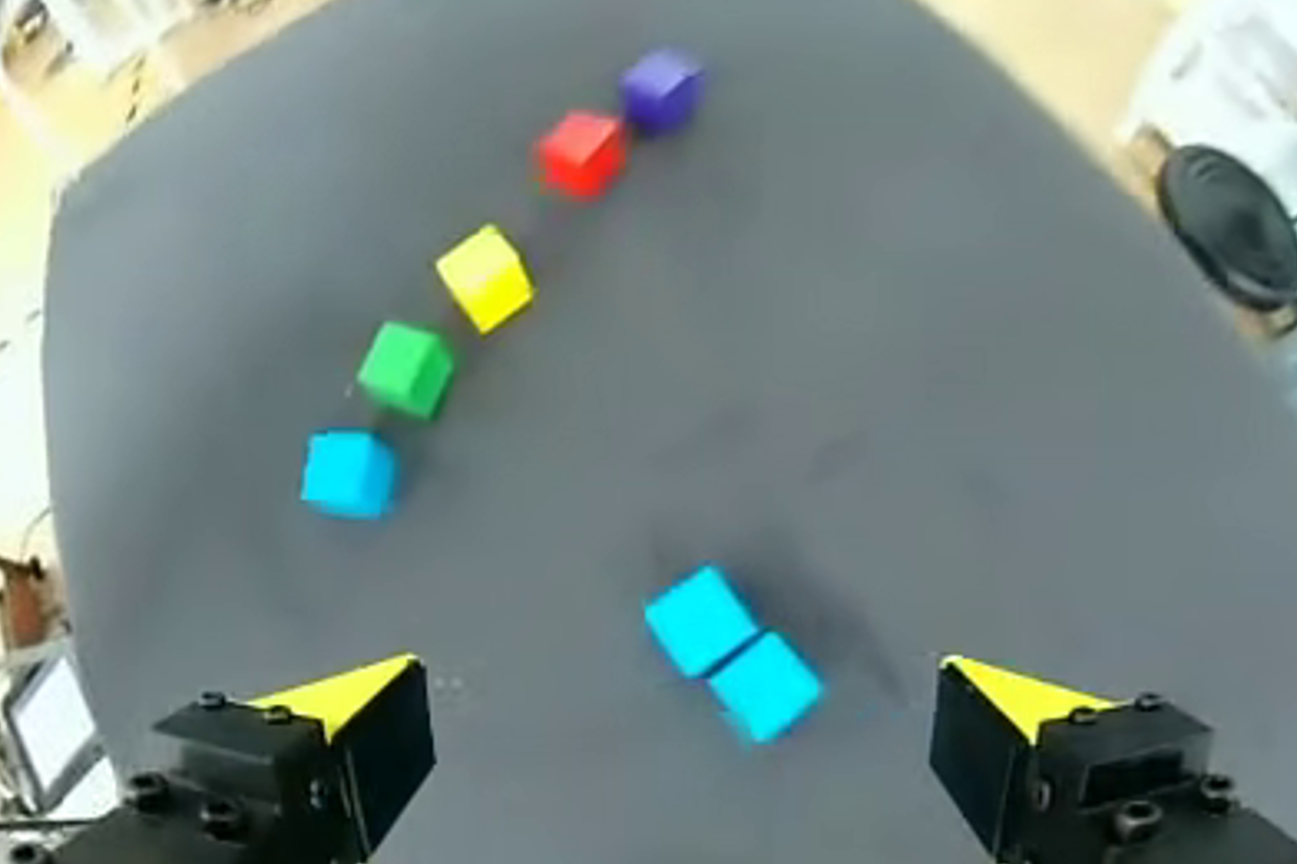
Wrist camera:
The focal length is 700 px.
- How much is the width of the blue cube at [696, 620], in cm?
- Looks like 3.3cm.
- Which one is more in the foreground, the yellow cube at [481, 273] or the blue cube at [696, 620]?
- It's the blue cube.
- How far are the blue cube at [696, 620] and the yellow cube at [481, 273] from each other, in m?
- Somewhere around 0.181m.
